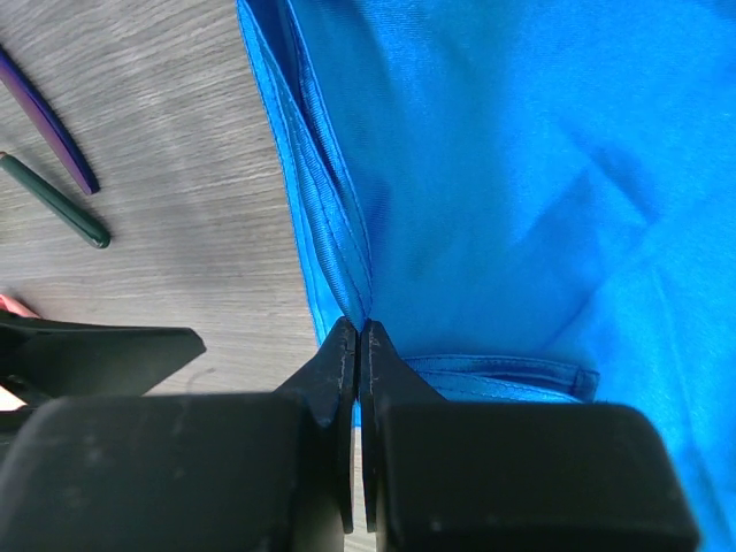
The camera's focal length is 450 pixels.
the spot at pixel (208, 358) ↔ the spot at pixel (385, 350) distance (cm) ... 24
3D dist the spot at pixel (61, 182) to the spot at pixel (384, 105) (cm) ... 24
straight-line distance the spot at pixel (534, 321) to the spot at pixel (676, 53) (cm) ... 11
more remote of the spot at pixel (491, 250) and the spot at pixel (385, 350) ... spot at pixel (491, 250)
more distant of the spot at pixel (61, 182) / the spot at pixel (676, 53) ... spot at pixel (61, 182)
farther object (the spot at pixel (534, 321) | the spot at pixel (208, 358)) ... spot at pixel (208, 358)
